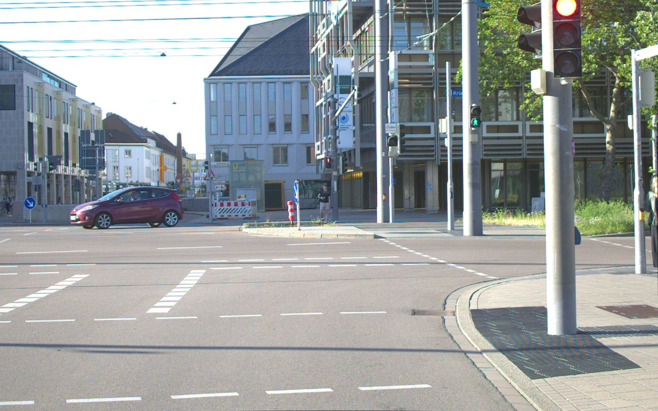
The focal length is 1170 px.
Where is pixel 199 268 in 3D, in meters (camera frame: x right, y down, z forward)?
(-2.22, 1.16, 20.47)

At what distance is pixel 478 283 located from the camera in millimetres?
17612

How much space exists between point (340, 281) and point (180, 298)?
3.62 meters

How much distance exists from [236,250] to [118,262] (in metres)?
3.34

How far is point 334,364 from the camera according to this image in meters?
9.79

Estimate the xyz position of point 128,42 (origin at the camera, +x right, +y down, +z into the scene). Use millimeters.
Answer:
(-5711, -4542, 33738)

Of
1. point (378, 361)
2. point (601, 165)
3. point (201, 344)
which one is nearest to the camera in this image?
point (378, 361)

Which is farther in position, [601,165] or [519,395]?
[601,165]

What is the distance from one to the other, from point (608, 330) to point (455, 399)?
3950 millimetres

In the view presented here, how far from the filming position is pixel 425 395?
842 cm

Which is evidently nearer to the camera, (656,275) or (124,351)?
(124,351)

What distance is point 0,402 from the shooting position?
817 centimetres

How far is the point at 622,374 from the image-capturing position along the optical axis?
9114 mm

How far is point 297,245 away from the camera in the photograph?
26626 mm

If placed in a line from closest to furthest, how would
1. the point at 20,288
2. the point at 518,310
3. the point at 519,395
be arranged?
the point at 519,395, the point at 518,310, the point at 20,288

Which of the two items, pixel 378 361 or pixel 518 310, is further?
pixel 518 310

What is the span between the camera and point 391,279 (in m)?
18.3

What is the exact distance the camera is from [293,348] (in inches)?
429

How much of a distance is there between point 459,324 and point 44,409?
585 cm

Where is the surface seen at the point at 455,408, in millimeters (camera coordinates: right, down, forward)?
(888, 1421, 8099)

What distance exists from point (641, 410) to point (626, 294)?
774 centimetres

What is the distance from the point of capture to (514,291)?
16034 mm

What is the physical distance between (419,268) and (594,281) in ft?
12.2
